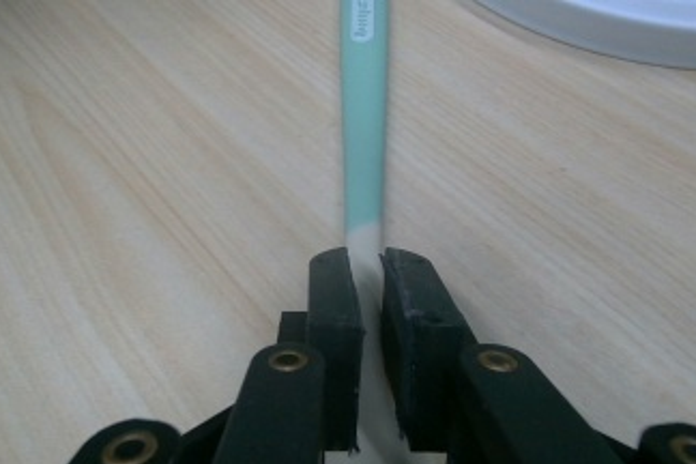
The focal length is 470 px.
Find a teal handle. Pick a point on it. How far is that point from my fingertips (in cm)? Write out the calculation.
Where the fingertips would meet: pixel (362, 284), depth ≈ 11.2 cm
Teal handle: pixel (361, 48), depth ≈ 14.7 cm
Forward = object depth - fingertip depth = 14.7 - 11.2 = 3.5 cm
Right of the fingertips ≈ 0.3 cm
Down from the fingertips ≈ -7.2 cm
Straight-line distance = sqrt(forward^2 + right^2 + down^2) = sqrt(3.5^2 + 0.3^2 + (-7.2)^2) = 8.0 cm
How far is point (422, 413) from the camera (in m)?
0.073
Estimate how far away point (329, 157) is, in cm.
13.5
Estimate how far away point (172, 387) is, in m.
0.114
